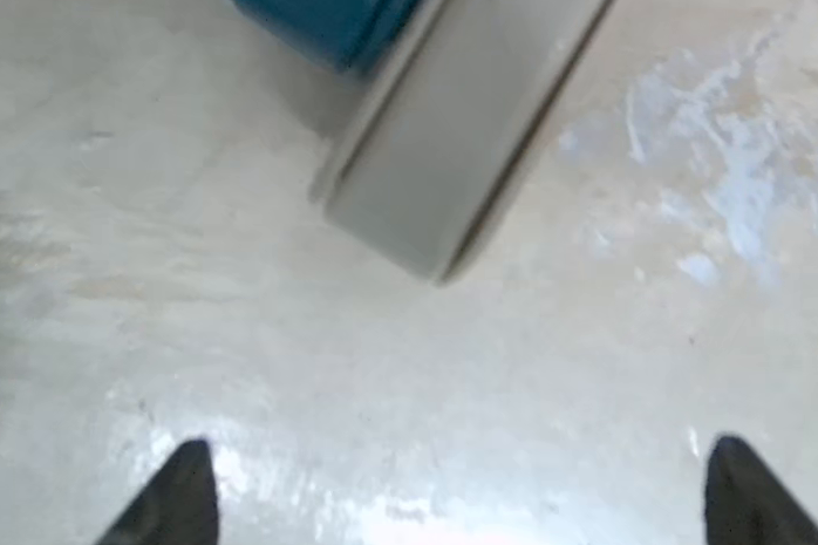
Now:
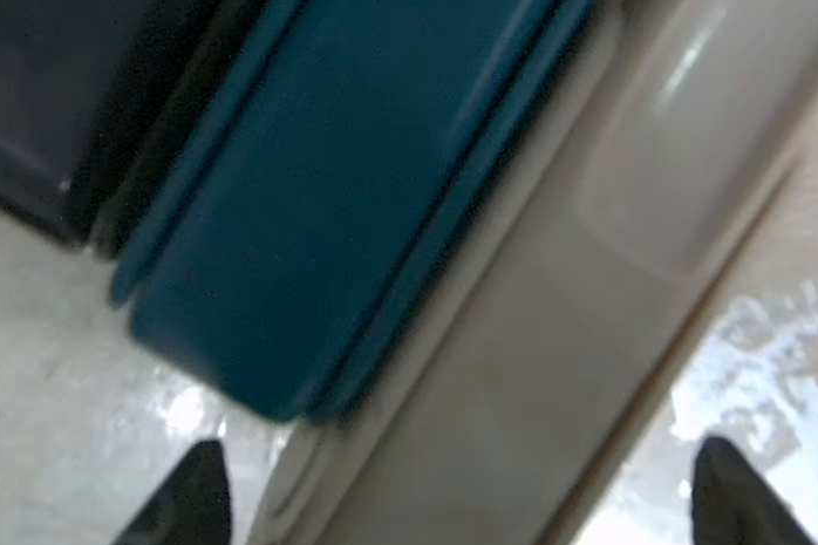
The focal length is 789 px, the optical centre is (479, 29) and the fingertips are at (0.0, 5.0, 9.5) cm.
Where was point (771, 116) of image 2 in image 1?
out of view
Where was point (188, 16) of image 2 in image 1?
out of view
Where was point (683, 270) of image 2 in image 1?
out of view
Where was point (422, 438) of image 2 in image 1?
[434, 69]
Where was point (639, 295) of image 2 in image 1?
out of view
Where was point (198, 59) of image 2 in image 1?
out of view
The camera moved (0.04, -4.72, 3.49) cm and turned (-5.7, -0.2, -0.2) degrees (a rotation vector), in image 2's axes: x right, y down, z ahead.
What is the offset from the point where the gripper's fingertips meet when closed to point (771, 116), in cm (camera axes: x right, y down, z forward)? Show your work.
Same point in image 1: out of view, so can't triangulate
Depth ~ 7.7 cm
Right of the camera = (x - centre x) * depth / focal length = (771 - 479) * 7.7 / 789 = 2.8 cm
Down from the camera = (y - centre y) * depth / focal length = (116 - 29) * 7.7 / 789 = 0.8 cm
From the fingertips = (right, down, depth) - fingertips = (2.8, 0.8, 7.7) - (0.0, 5.0, 9.5) = (2.8, -4.2, -1.8) cm
Between the fingers? no
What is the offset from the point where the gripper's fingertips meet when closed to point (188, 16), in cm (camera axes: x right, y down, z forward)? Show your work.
Same point in image 1: out of view, so can't triangulate
Depth ~ 7.6 cm
Right of the camera = (x - centre x) * depth / focal length = (188 - 479) * 7.6 / 789 = -2.8 cm
Down from the camera = (y - centre y) * depth / focal length = (16 - 29) * 7.6 / 789 = -0.1 cm
From the fingertips = (right, down, depth) - fingertips = (-2.8, -0.1, 7.6) - (0.0, 5.0, 9.5) = (-2.8, -5.1, -1.9) cm
Between the fingers? no
